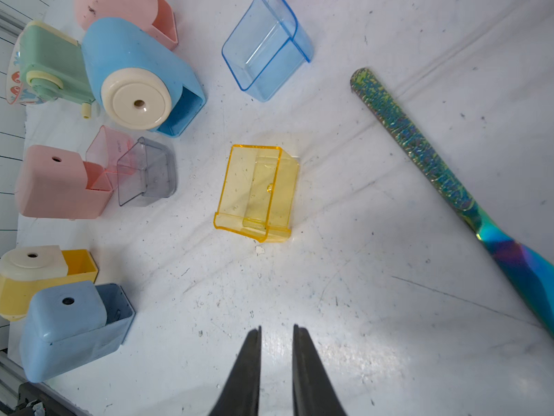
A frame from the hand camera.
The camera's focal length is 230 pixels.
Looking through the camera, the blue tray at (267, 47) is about 8.0 in away.
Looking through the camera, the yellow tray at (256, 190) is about 7.7 in away.
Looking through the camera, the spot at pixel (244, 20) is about 7.5 in away.
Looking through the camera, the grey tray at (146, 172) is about 8.8 in away.
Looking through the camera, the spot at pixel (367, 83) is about 6.0 in away.
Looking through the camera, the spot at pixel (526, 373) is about 4.3 in away.
